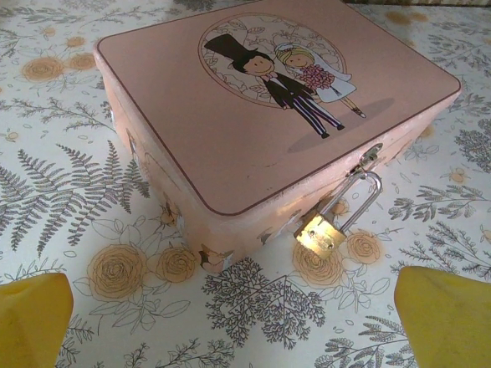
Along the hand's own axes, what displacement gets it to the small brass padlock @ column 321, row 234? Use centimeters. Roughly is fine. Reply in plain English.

In gripper coordinates, the offset from the fingertips to the small brass padlock @ column 321, row 234 is 7 cm to the right, 8 cm down and 12 cm forward.

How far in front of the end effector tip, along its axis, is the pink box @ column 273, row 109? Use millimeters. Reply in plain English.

For the fingertips to be even with the pink box @ column 273, row 109, the arm must advance 144 mm.

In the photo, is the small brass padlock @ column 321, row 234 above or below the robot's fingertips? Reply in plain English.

In the photo, the small brass padlock @ column 321, row 234 is above the robot's fingertips.

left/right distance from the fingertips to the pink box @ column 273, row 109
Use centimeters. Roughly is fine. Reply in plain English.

The left-right offset of the pink box @ column 273, row 109 with respect to the end effector is 3 cm to the right.

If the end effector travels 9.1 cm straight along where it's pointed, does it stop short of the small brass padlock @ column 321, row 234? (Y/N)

Y.

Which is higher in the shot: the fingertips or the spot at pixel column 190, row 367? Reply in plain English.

The fingertips are higher in the shot.

